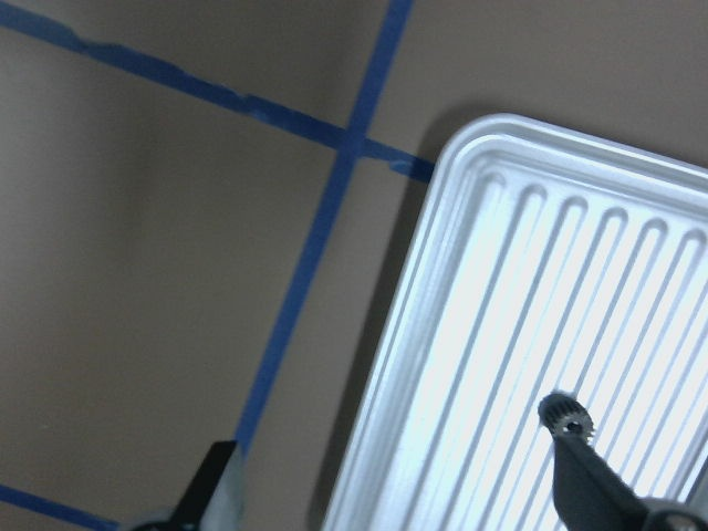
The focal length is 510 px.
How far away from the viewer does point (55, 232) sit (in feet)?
0.806

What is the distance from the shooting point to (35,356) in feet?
0.853

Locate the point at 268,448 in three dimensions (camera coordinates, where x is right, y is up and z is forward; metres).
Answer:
(-0.046, -0.097, 0.272)

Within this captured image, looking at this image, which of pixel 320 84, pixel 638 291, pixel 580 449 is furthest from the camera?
pixel 638 291

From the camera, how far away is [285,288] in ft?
0.827

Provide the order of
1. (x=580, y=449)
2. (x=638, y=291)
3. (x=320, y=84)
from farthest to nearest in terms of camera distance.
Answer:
1. (x=638, y=291)
2. (x=320, y=84)
3. (x=580, y=449)

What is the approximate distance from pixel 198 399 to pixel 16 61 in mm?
179

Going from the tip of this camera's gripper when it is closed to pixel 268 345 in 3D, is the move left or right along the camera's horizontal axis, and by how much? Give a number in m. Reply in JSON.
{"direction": "left", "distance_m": 0.056}

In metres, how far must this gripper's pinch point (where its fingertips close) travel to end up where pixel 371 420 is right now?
0.109

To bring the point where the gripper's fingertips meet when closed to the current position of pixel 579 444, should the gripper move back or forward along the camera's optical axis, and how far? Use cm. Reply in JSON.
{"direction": "back", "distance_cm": 2.3}

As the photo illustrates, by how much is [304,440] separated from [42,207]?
0.173 m

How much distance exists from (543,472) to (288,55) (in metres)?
0.246

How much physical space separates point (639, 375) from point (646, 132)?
12.1cm

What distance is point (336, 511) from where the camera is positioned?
0.279 metres

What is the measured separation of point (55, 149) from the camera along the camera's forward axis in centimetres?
23.7

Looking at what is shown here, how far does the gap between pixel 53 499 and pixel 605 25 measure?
0.364 m

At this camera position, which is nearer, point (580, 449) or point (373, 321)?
point (580, 449)

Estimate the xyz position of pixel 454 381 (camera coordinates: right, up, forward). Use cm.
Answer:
(5.0, -5.9, 26.2)

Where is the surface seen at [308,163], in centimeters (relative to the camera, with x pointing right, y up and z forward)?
(-2.2, 4.7, 23.8)

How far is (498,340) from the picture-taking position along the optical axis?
0.257 metres

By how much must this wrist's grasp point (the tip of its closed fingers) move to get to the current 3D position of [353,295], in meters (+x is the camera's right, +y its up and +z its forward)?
(-0.013, 0.043, 0.093)

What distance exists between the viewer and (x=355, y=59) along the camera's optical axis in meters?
0.228

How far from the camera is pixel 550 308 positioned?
25.3cm

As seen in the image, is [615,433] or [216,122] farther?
[615,433]

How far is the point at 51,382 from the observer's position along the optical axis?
0.263m

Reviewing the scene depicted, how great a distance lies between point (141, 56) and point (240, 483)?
18.6cm

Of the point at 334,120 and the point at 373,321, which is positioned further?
the point at 373,321
